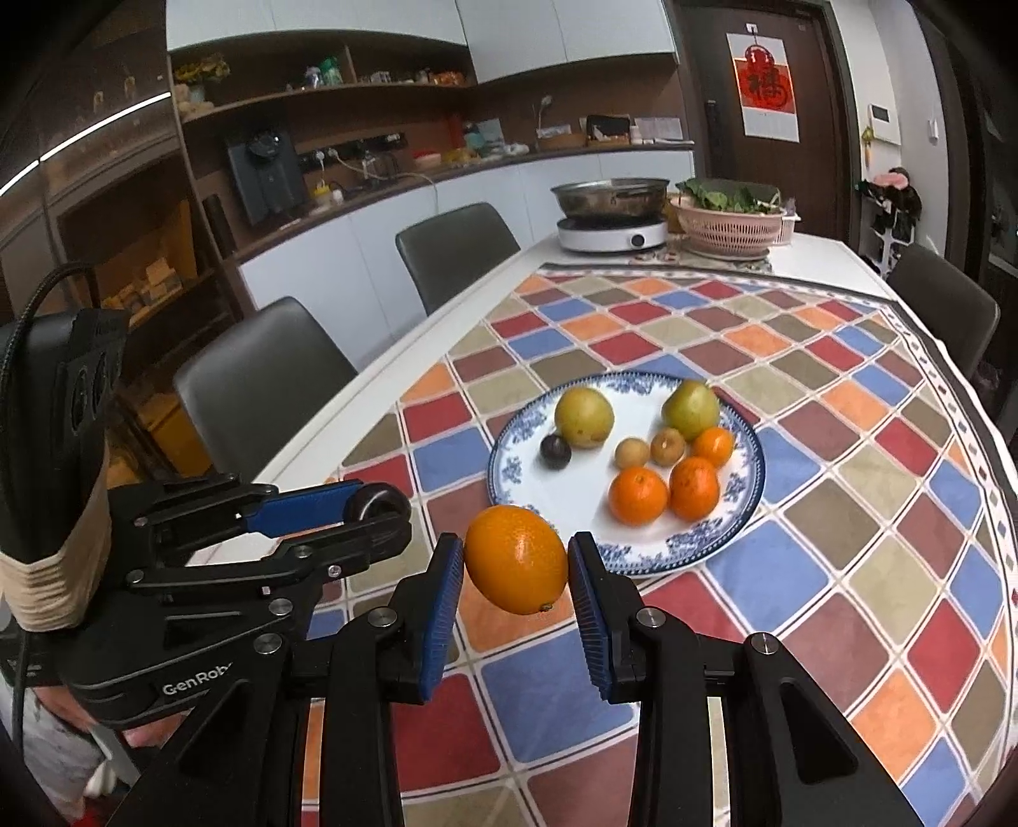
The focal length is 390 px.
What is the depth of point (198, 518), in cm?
11.5
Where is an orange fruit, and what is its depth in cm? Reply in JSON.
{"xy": [514, 555], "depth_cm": 10.6}
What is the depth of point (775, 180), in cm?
145.8
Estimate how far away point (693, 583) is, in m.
0.214
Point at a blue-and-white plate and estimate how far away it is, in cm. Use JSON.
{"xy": [571, 498], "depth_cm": 28.4}
